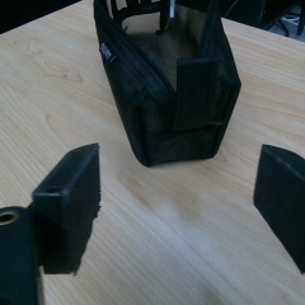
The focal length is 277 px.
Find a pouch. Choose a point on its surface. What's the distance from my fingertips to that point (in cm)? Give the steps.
Where the fingertips would meet: at (172, 168), depth: about 11.2 cm
Pouch: at (168, 83), depth: about 15.1 cm
Ahead = object depth - fingertip depth = 15.1 - 11.2 = 3.9 cm
Right of the fingertips: about 0.1 cm
Down from the fingertips: about -4.4 cm
Straight-line distance = sqrt(ahead^2 + right^2 + down^2) = sqrt(3.9^2 + 0.1^2 + (-4.4)^2) = 5.9 cm
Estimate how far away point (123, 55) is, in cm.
16.0
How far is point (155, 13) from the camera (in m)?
0.32
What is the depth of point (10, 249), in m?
0.06
